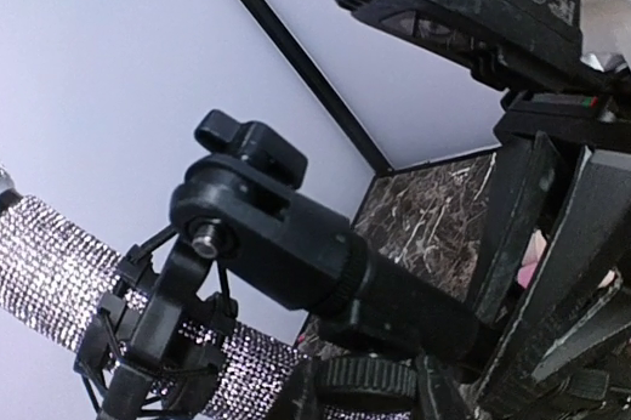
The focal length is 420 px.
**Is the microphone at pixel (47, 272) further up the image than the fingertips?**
yes

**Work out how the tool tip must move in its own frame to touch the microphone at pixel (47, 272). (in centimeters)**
left: 9.5, up: 1.5 and forward: 1.1

